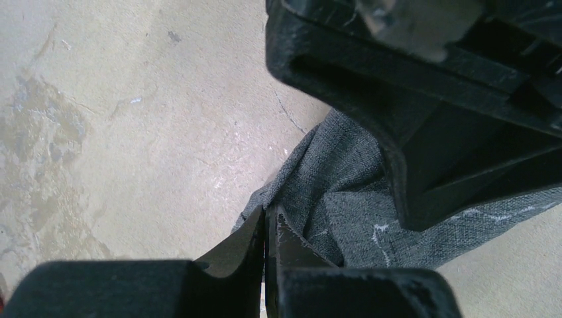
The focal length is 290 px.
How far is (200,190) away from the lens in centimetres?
20.0

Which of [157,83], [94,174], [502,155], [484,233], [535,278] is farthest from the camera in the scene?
[94,174]

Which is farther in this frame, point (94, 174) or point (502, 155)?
point (94, 174)

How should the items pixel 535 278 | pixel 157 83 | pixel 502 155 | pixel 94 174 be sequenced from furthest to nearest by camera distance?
pixel 94 174 → pixel 157 83 → pixel 535 278 → pixel 502 155

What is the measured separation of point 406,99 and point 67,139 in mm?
254

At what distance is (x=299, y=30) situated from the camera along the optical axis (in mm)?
45

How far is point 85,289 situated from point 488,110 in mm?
74

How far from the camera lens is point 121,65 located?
203mm

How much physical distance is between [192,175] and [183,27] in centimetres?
10.0

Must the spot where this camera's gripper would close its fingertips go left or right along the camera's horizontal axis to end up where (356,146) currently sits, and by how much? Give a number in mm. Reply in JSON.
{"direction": "right", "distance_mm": 46}

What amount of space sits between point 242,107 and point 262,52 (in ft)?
0.122

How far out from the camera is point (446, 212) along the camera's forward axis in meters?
0.120

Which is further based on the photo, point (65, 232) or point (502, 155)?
point (65, 232)

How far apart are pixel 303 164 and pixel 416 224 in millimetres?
64

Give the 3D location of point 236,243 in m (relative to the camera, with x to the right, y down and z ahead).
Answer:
(-0.016, 0.027, 0.094)

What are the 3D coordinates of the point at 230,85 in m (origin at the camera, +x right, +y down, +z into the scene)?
(-0.036, -0.050, 0.186)

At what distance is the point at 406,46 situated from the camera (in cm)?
4.7

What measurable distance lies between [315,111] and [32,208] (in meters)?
0.252

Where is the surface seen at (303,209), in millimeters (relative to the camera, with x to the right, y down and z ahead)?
(10, 27, 160)

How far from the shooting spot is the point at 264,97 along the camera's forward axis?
182 millimetres

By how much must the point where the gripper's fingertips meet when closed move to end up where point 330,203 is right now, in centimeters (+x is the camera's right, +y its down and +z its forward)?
(3.2, -0.3, 0.4)

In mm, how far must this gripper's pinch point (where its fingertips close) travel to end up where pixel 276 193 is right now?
12

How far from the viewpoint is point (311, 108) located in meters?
0.175

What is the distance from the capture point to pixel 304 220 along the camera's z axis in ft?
0.527

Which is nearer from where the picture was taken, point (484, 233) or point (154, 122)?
point (484, 233)

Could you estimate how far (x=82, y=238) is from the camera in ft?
0.755

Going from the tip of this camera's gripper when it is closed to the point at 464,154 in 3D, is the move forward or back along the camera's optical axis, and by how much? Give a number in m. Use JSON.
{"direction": "back", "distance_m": 0.059}
